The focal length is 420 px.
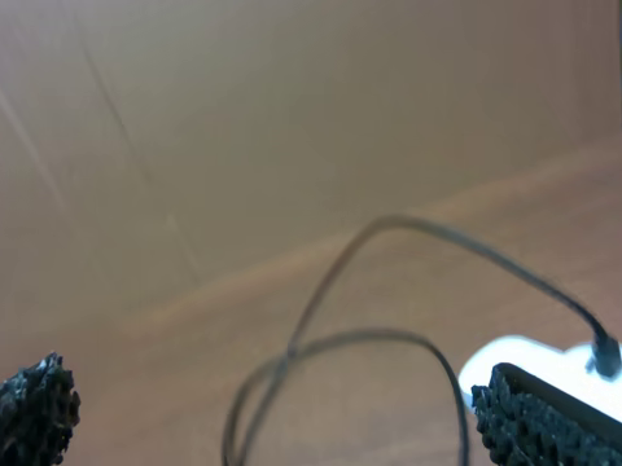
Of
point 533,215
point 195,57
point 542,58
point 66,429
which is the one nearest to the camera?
point 66,429

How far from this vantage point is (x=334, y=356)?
1.302ft

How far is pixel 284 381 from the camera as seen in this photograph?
15.32 inches

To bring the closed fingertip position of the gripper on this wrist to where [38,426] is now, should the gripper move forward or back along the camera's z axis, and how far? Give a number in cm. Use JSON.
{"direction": "back", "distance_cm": 1.7}

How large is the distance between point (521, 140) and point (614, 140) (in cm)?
12.0

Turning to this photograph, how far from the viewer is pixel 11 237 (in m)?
0.605

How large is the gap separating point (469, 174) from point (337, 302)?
12.02 inches

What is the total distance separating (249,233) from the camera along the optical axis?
634 millimetres

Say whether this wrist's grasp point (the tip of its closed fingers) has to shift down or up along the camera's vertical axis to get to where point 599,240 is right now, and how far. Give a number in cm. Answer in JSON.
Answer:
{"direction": "up", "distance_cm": 2.8}

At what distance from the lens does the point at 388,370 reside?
1.179ft

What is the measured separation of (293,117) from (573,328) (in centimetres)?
40.8

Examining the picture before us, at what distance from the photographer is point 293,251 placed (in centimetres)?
63.4

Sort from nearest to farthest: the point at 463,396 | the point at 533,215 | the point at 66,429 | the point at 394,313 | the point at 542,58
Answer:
1. the point at 66,429
2. the point at 463,396
3. the point at 394,313
4. the point at 533,215
5. the point at 542,58

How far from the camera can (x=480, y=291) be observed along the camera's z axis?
0.413 m

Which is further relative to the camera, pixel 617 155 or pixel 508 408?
pixel 617 155

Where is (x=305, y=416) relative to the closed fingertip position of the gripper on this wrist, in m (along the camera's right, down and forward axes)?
(0.001, 0.116, 0.250)

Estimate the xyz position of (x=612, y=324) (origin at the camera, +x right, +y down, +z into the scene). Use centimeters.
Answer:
(22.6, 6.9, 32.9)

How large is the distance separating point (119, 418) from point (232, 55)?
1.489 feet

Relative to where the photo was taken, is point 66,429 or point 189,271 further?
point 189,271

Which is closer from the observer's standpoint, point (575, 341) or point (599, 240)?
point (575, 341)

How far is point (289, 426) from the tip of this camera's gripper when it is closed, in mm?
274

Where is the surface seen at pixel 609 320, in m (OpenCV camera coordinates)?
(0.228, 0.067, 0.334)

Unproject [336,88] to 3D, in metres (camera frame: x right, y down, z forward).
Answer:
(0.034, -0.196, 0.574)

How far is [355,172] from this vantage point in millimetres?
617

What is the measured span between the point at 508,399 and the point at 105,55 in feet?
1.980

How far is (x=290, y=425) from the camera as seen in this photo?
1.116ft

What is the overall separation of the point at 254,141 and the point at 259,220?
0.385 ft
